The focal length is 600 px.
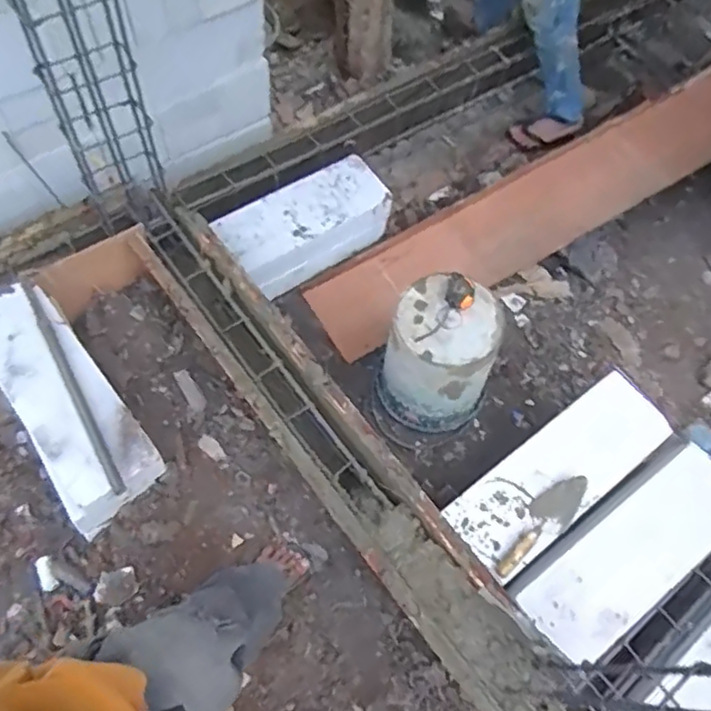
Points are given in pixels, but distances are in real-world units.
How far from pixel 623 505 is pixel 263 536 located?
2.563ft

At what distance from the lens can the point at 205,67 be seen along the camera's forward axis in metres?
1.614

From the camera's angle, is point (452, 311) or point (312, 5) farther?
point (312, 5)

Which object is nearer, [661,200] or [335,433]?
[335,433]

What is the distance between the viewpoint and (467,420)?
1.579 metres

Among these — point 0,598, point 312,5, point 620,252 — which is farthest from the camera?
point 312,5

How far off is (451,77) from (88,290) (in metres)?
1.201

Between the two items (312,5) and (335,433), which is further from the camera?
(312,5)

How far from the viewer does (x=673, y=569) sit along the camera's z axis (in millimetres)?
1235

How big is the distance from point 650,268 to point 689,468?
29.79 inches

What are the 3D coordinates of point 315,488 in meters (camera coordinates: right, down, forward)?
(-0.090, 0.292, 1.293)

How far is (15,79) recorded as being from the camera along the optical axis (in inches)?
52.49

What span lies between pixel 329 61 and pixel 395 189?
58.9cm

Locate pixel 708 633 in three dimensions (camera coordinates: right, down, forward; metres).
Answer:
(0.702, 0.557, 1.209)

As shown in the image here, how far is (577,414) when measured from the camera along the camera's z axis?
53.52 inches

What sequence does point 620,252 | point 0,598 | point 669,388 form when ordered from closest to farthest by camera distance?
point 0,598
point 669,388
point 620,252

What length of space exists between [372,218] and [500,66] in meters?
0.642

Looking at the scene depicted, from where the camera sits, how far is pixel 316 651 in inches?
49.55

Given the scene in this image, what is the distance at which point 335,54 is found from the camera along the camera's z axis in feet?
6.985

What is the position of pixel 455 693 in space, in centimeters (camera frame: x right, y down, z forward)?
(20.1, 69.0, 120.1)

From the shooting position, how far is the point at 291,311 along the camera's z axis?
176.0 cm

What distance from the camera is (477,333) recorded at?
1327mm

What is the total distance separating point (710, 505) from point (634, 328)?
0.641 m
